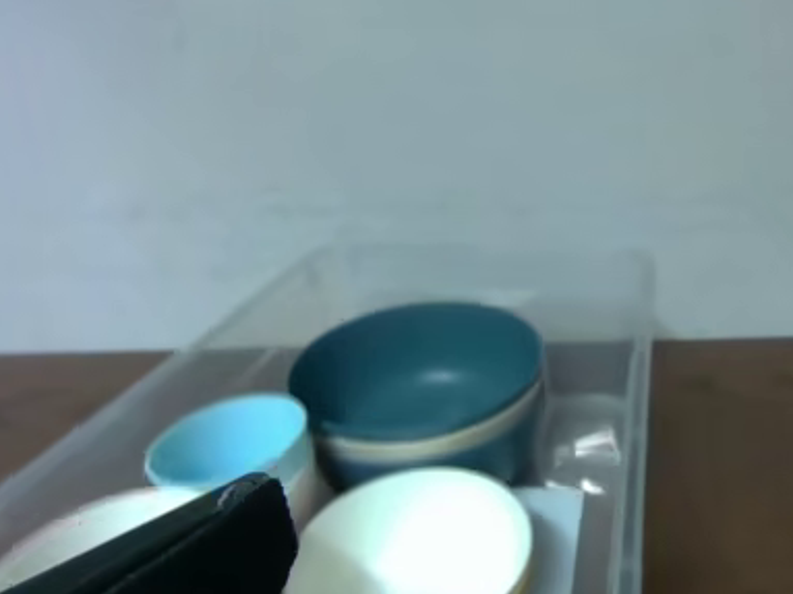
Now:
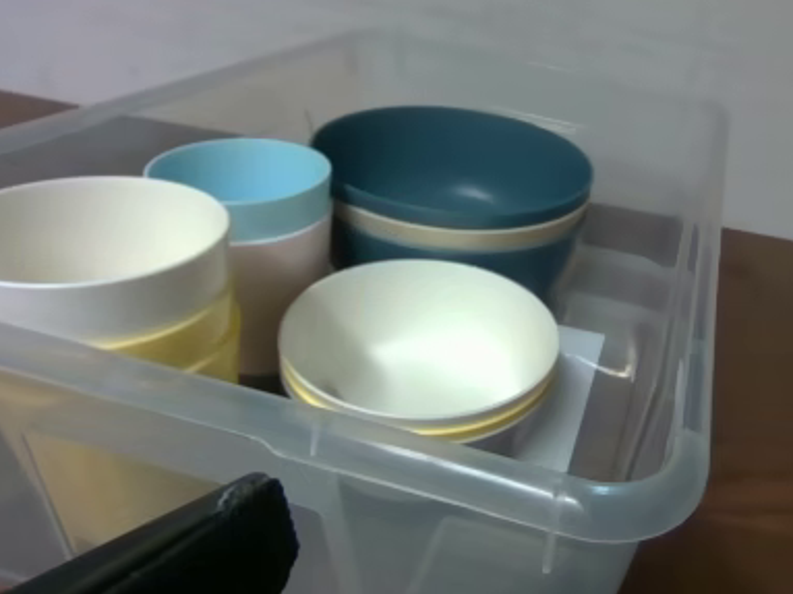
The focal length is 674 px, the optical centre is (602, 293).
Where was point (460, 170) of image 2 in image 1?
[425, 363]
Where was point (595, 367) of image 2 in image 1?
[578, 523]
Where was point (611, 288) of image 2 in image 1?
[586, 434]
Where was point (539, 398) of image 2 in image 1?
[523, 589]
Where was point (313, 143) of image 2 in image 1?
[290, 383]
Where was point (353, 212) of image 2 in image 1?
[333, 444]
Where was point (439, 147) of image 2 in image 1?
[404, 345]
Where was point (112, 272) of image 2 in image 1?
hidden
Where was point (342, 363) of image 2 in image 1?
[344, 586]
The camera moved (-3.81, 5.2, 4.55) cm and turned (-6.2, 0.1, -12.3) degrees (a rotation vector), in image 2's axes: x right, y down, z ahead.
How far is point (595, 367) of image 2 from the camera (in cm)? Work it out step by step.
In image 1: (578, 523)
Lens distortion: small
With the camera's turn undone = (578, 523) rotated by (6.2, -0.1, 12.3) degrees = (538, 435)
Parallax in y = 435 - 367 = 68 px
Pixels from centre = 435 - 293 = 142 px
Depth = (focal length * move down - pixels from centre * move ahead) / parallax = (674 * 5.2 - 142 * 4.55) / 68 = (3504.8 - 646.1) / 68 = 2858.7 / 68 = 42.0 cm
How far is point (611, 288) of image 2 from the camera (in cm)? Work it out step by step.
In image 1: (586, 434)
Lens distortion: small
With the camera's turn undone = (586, 434) rotated by (6.2, -0.1, 12.3) degrees = (564, 353)
Parallax in y = 353 - 288 = 65 px
Pixels from centre = 353 - 293 = 60 px
Depth = (focal length * move down - pixels from centre * move ahead) / parallax = (674 * 5.2 - 60 * 4.55) / 65 = (3504.8 - 273) / 65 = 3231.8 / 65 = 49.7 cm
